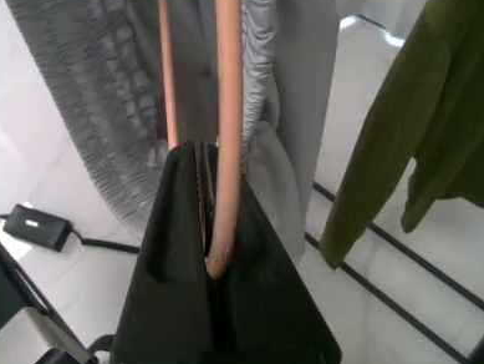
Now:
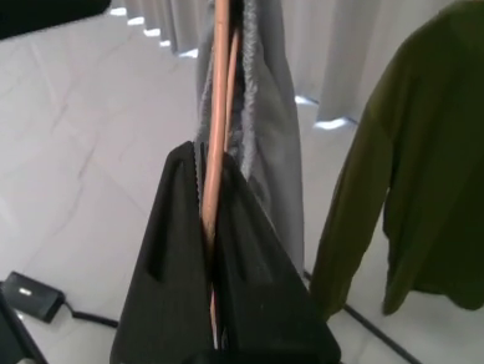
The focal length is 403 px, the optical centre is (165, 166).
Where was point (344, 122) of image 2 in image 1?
[355, 21]
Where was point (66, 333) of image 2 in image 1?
[77, 260]
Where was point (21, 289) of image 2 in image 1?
[27, 221]
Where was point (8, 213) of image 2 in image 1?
[5, 145]
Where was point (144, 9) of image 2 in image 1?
out of view
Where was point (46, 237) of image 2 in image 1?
[47, 166]
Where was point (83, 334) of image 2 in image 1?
[94, 260]
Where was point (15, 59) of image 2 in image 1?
out of view
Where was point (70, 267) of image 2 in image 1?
[74, 194]
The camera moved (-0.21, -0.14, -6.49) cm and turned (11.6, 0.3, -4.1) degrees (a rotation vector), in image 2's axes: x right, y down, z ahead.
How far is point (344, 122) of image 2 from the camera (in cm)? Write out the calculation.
Same point in image 1: (355, 21)
Lens distortion: small
With the camera's turn undone = (355, 21) rotated by (-11.6, -0.3, 4.1) degrees = (350, 121)
Shift in x = 350 - 344 = 6 px, too small to triangulate
Estimated depth ≈ 162.1 cm
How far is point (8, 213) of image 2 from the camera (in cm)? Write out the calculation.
Same point in image 1: (5, 145)
Lens distortion: small
With the camera's turn undone = (5, 145) rotated by (-11.6, -0.3, 4.1) degrees = (0, 215)
Shift in x = 0 - 8 = -8 px, too small to triangulate
Estimated depth ≈ 152.6 cm
